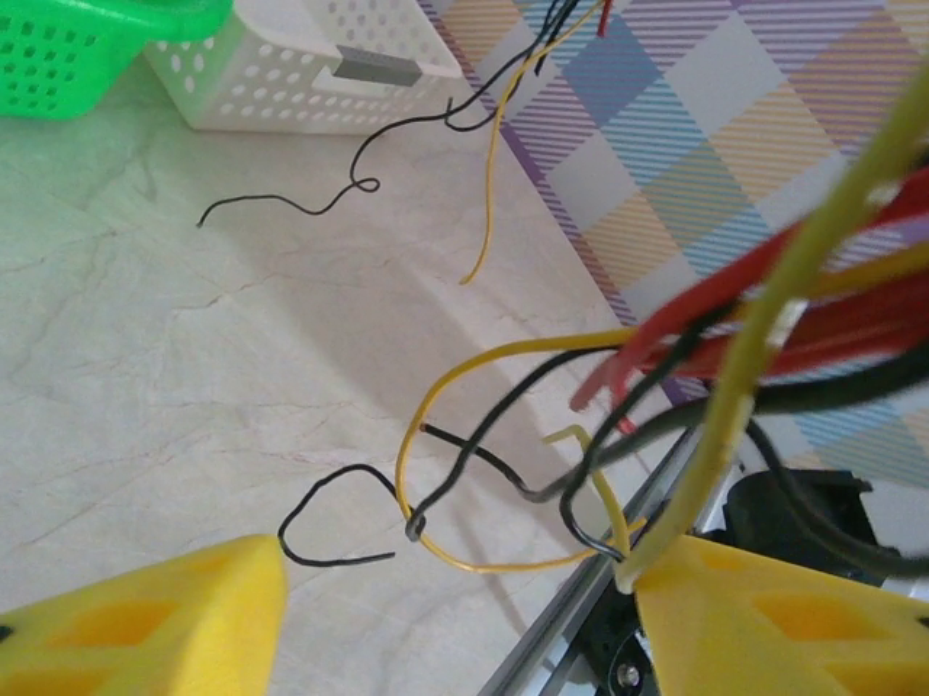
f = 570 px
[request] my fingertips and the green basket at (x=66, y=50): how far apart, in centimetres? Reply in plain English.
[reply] The straight-line distance between the gripper tips and the green basket at (x=66, y=50) is 25.5 cm.
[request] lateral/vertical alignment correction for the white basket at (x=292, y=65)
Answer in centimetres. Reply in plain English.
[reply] To aim the arm at the white basket at (x=292, y=65), jog it 9.1 cm left and 7.6 cm up.
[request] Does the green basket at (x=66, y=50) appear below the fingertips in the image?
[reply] No.
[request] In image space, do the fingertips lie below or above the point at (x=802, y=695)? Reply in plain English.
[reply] The fingertips appear above the point at (x=802, y=695) in the picture.
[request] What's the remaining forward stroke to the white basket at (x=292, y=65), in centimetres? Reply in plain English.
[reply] Counting only the direction the gripper points, the white basket at (x=292, y=65) is ahead of the jaw tips by 28.4 cm.
